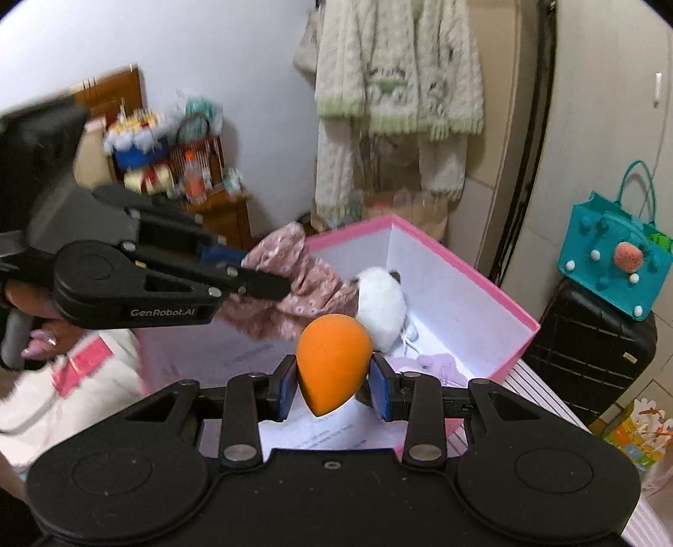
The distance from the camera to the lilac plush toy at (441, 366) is two hundred eighty-seven millimetres.
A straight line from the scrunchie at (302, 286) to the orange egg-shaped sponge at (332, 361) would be ninety-one millimetres long.
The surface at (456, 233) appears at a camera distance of one thousand two hundred forty-eight millimetres.
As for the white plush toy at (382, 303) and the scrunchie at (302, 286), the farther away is the white plush toy.
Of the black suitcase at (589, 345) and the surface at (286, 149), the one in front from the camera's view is the black suitcase at (589, 345).
